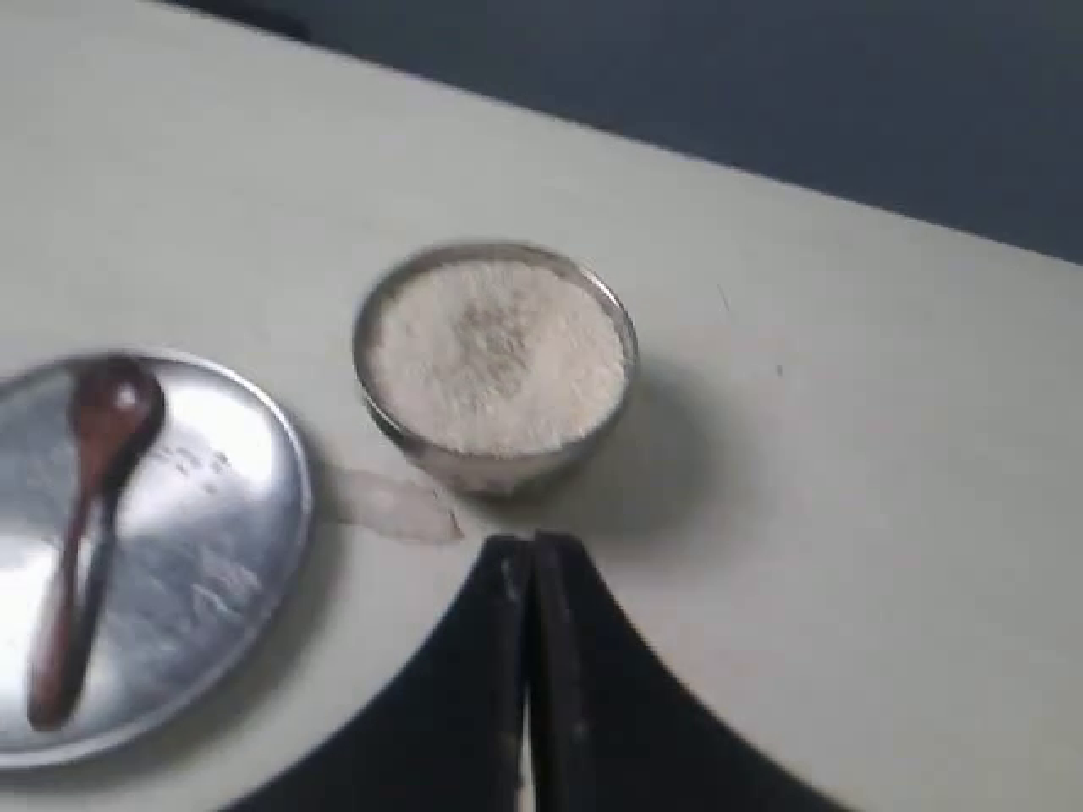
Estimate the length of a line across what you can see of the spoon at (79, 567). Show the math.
Physical size: about 18.4 cm
Edges: (41, 730), (128, 358)
Size in the image = sqrt((128 - 41)^2 + (730 - 358)^2) = 382 px
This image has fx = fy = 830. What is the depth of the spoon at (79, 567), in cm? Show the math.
Distance = focal length * physical size / size in the image = 830 * 18.4 / 382 = 40.0 cm
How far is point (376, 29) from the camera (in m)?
0.881
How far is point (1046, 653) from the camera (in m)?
0.392
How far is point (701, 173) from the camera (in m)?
0.612
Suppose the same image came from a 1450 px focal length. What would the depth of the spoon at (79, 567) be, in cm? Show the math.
Distance = focal length * physical size / size in the image = 1450 * 18.4 / 382 = 69.8 cm
